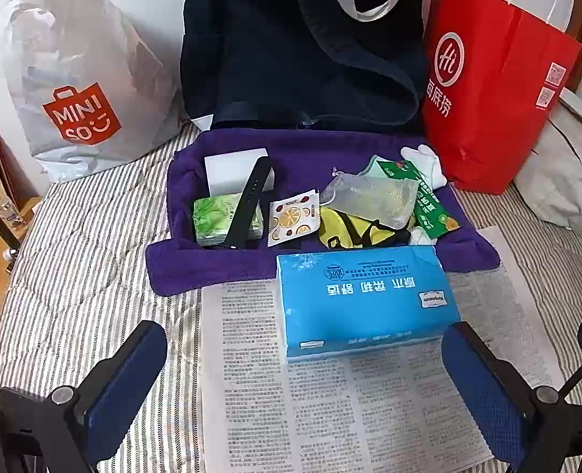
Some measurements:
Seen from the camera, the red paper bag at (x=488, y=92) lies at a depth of 33cm.
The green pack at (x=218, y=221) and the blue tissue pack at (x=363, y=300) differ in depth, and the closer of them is the blue tissue pack.
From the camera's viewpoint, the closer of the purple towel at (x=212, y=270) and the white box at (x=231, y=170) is the purple towel.
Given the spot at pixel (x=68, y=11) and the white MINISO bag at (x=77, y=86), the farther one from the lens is the white MINISO bag at (x=77, y=86).
